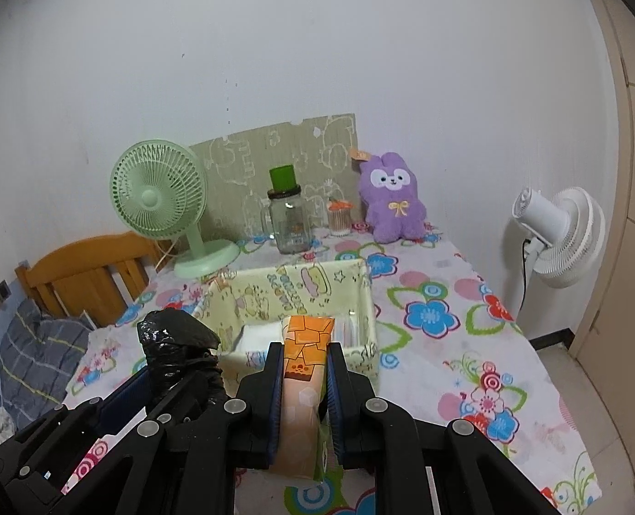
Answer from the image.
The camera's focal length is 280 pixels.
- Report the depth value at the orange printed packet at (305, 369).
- 10.0 cm.
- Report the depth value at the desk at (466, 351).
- 29.9 cm.
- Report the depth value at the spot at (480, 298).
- 38.1 cm.
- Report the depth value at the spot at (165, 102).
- 57.4 cm.
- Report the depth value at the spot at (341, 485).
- 18.6 cm.
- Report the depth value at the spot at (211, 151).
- 64.5 cm.
